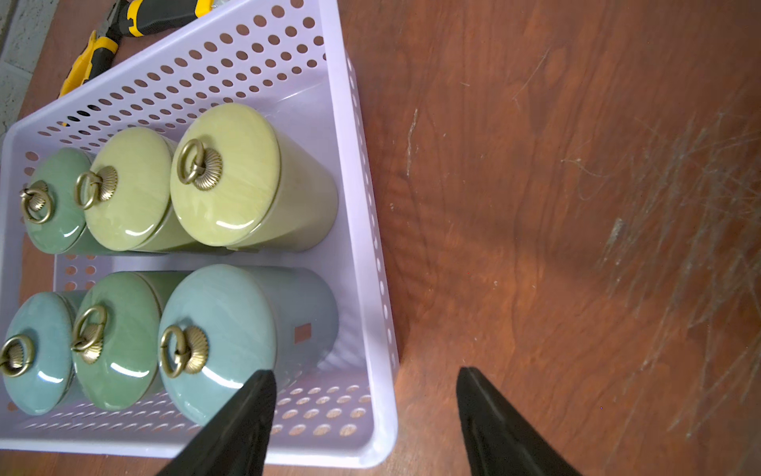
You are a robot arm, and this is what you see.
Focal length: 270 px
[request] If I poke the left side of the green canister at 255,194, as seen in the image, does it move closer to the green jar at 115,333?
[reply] No
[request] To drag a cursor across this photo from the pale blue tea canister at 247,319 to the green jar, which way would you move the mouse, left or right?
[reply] Left
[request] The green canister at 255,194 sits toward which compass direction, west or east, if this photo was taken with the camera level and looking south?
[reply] East
